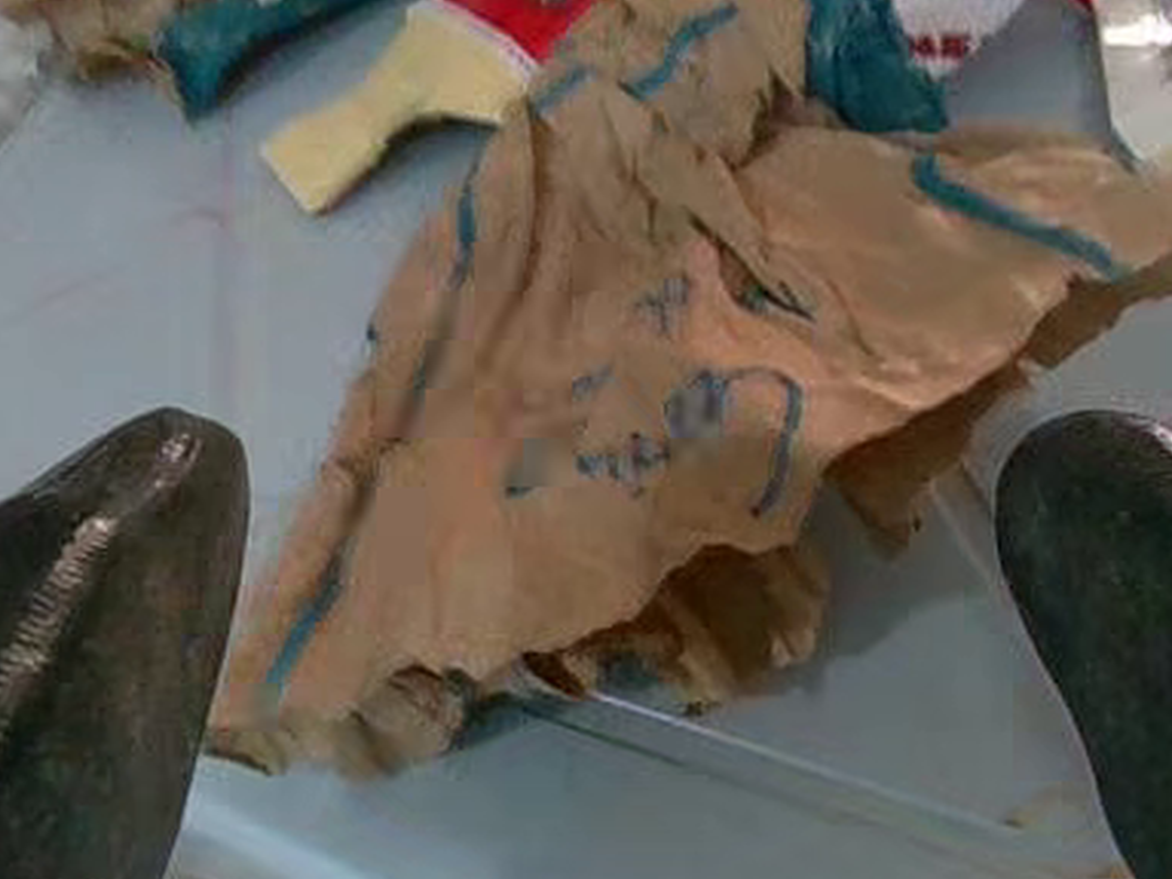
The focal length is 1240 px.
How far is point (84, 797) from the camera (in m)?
0.067
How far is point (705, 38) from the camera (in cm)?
17.6
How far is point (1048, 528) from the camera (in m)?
0.096
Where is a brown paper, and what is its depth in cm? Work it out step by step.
Location: (690, 295)
Edges: (267, 767), (892, 141)
Size in the image = sqrt((892 - 267)^2 + (767 - 141)^2) = 885 px
Actual size: about 10.9 cm
Depth = focal length * actual size / size in the image = 1240 * 10.9 / 885 = 15.3 cm
